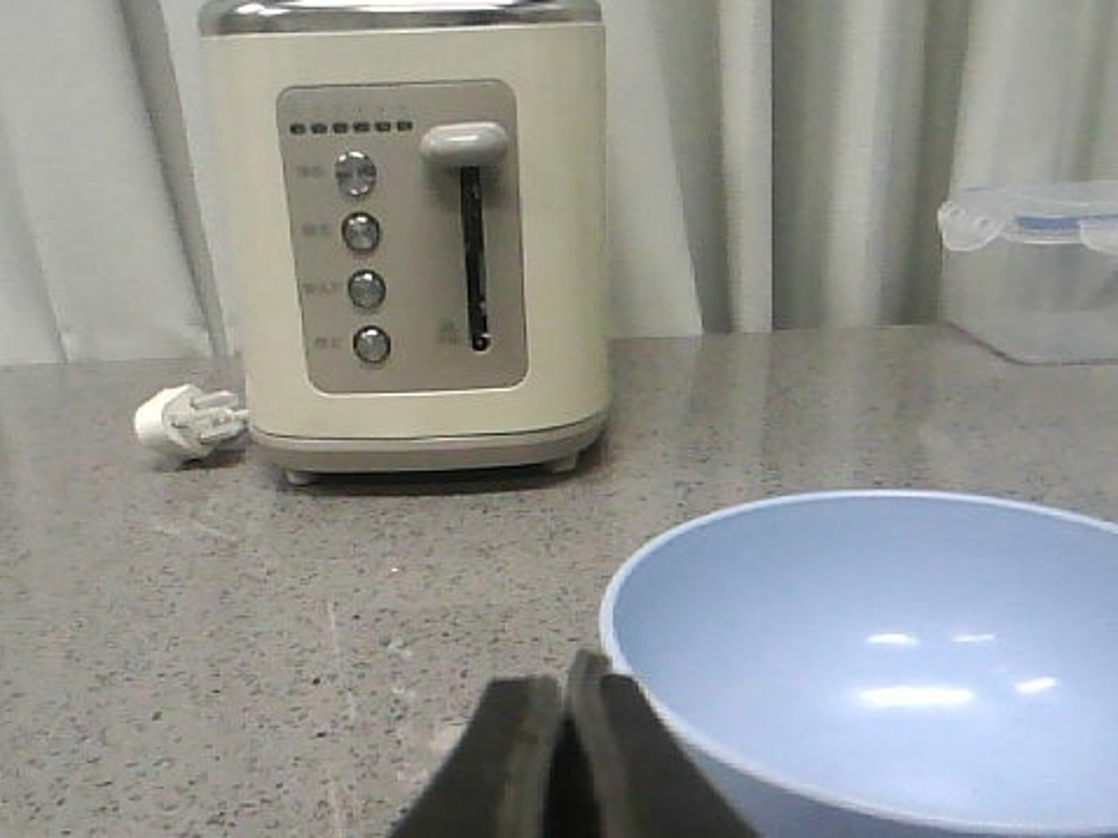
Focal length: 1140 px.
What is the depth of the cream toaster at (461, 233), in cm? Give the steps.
Actual span: about 13.9 cm
Edges: (230, 241), (604, 229)
Apparent span = sqrt((604 - 230)^2 + (241 - 229)^2) = 374 px
Depth = focal length * actual span / apparent span = 1140 * 13.9 / 374 = 42.4 cm
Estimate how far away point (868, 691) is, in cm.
28.8
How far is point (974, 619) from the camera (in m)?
0.287
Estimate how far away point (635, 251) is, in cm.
68.6
